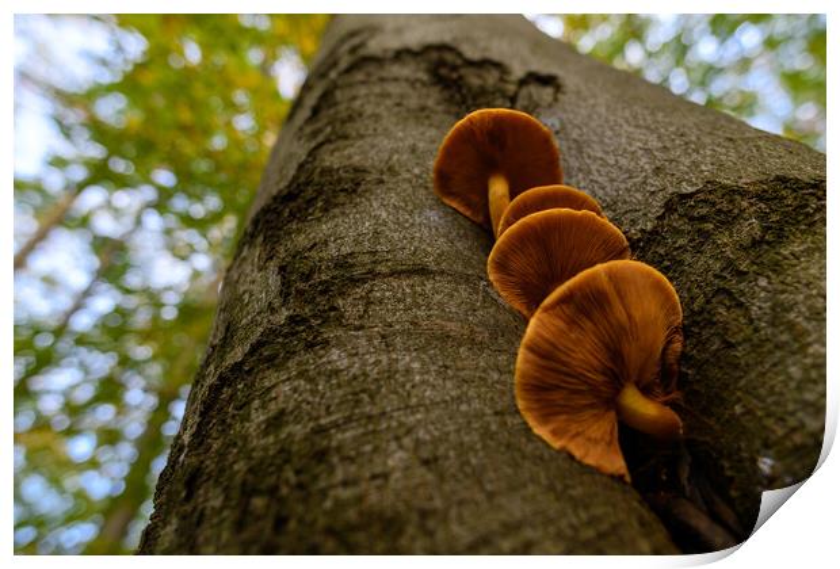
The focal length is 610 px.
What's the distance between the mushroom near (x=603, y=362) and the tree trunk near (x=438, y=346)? 6.0 cm
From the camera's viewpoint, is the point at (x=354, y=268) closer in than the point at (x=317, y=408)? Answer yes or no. no
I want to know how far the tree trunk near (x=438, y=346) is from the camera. 22.9 cm
